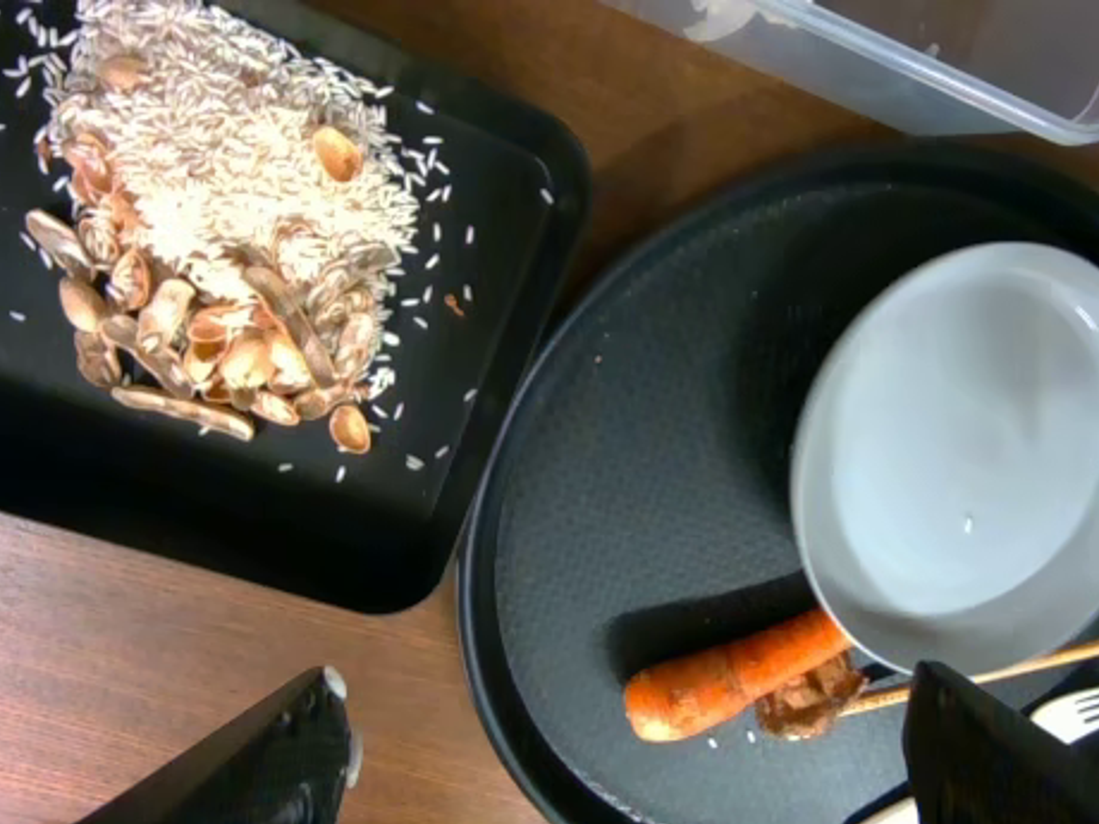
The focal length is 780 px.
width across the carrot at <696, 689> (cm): 2.6
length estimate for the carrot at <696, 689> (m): 0.101
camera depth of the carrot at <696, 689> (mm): 334
